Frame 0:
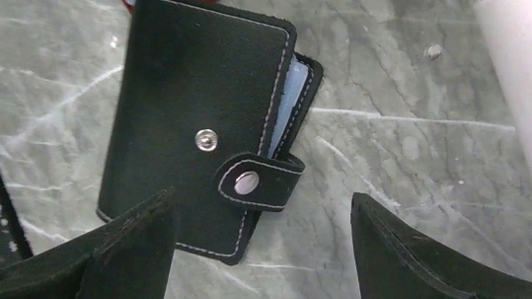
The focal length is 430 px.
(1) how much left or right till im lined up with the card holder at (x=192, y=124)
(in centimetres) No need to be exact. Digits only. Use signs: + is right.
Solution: -3
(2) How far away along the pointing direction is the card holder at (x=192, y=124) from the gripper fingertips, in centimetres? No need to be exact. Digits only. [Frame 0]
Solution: 4
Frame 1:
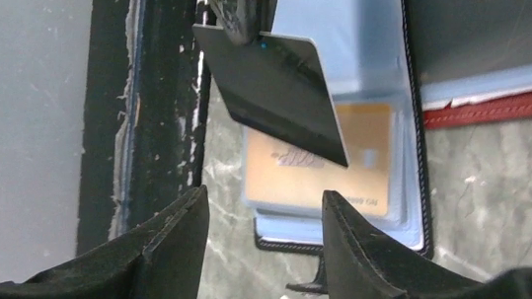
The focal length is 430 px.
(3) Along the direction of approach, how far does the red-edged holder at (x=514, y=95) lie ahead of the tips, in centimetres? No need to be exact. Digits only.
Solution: 5
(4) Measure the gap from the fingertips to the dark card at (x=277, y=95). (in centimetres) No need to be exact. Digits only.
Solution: 4
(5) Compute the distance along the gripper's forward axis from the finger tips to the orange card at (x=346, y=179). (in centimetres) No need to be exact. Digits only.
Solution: 4
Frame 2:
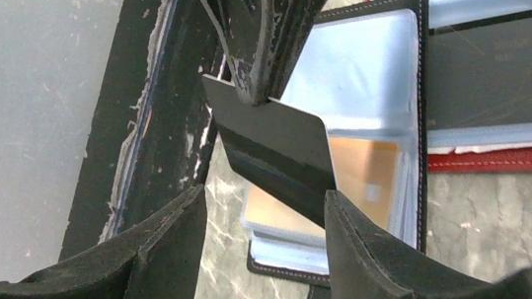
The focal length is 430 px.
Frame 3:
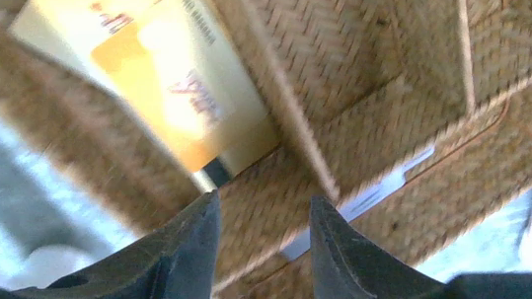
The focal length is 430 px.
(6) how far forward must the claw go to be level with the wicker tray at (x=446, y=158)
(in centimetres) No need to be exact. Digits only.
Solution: 12
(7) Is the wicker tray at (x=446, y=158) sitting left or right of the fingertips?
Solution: right
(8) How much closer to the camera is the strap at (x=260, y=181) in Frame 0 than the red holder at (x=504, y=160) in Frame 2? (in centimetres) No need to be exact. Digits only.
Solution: 4
